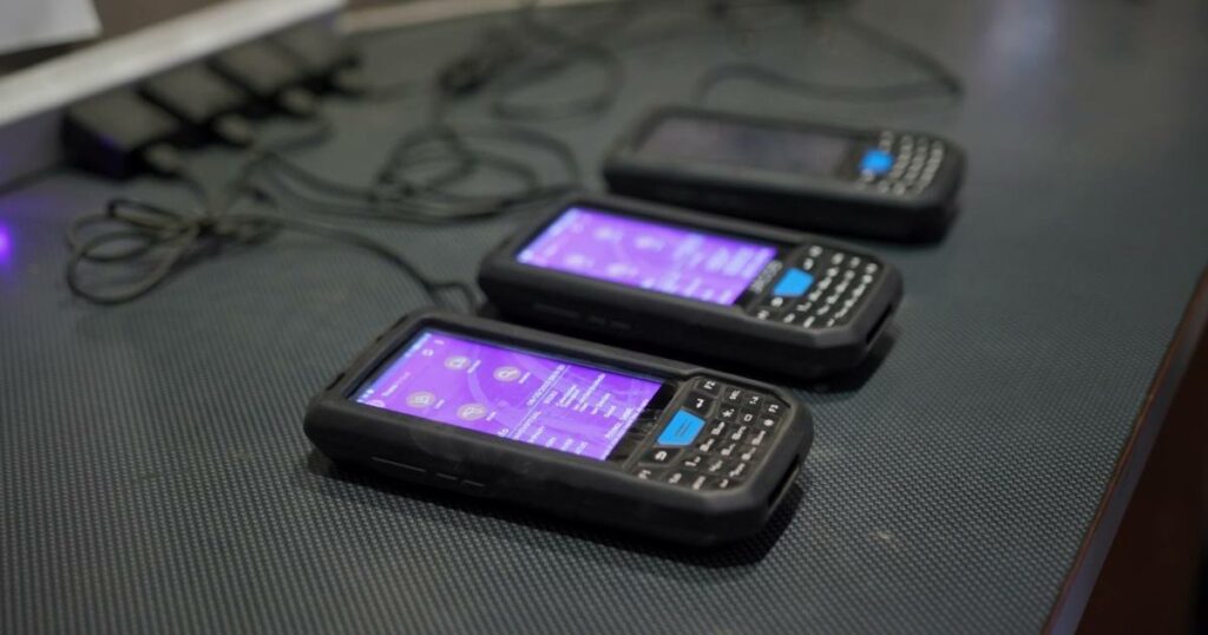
the keypad at (713, 437) ↔ the purple screen at (509, 394) distance = 76 millimetres
object length the black rubber case at (547, 465) = 158 millimetres
